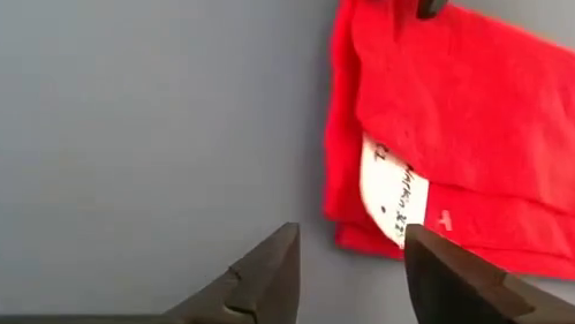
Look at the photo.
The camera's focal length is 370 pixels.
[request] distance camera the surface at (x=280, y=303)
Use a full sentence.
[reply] In camera coordinates, the surface at (x=280, y=303) has a depth of 7.8 centimetres.
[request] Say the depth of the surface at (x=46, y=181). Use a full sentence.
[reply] The distance from the camera to the surface at (x=46, y=181) comes out to 10.7 centimetres.
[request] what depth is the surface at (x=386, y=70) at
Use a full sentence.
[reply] Along the camera's viewing axis, the surface at (x=386, y=70) is 14.1 centimetres out.
